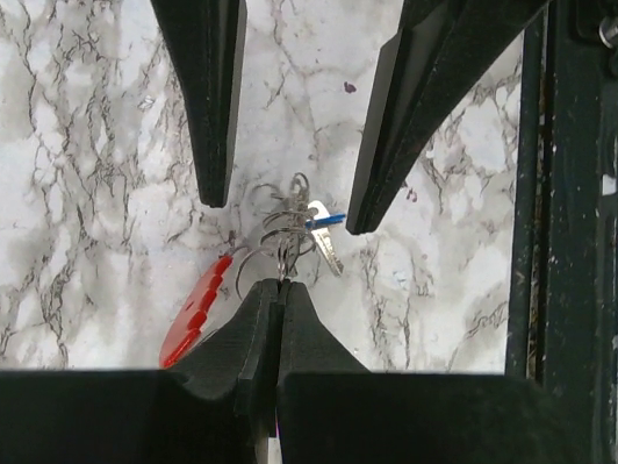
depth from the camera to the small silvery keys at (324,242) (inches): 12.2
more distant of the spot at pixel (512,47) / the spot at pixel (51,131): spot at pixel (512,47)
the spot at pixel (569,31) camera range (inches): 15.0
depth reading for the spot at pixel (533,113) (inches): 14.4
